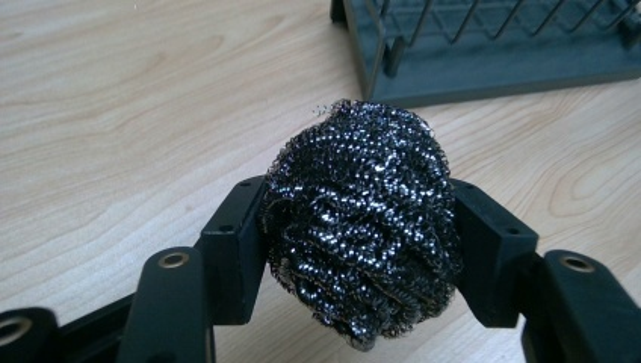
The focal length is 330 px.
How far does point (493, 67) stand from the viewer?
0.225 metres

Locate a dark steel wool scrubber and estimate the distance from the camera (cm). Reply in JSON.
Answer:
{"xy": [362, 227], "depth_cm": 7.1}

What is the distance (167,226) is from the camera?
17.0 cm

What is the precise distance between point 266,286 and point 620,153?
0.823 ft

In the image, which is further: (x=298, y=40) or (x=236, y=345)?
(x=298, y=40)

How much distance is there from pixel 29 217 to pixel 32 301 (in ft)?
0.141

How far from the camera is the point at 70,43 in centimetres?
21.9

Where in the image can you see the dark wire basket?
(483, 46)

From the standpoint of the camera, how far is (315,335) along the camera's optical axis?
0.506 ft

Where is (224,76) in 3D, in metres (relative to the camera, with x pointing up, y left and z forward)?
(0.071, 0.064, 0.219)

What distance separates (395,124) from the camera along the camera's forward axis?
0.081m

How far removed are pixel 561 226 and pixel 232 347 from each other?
0.639ft

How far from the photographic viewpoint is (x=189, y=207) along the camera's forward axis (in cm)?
17.5

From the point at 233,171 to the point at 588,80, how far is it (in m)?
0.268

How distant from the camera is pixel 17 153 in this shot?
0.585ft

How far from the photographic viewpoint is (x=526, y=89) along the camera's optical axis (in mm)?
236

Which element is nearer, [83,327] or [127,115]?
[83,327]

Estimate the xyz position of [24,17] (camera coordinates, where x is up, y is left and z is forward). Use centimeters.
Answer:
(11.4, 20.5, 22.6)

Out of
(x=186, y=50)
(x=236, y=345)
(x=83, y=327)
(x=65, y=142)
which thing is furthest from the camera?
(x=186, y=50)
